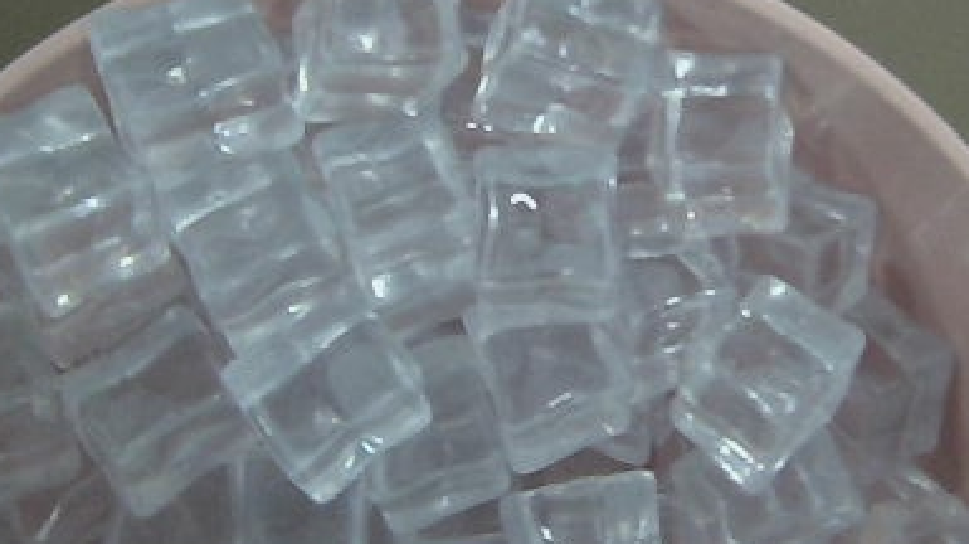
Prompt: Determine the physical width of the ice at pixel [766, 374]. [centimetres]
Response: 3.2

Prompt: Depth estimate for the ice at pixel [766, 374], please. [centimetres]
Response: 20.3

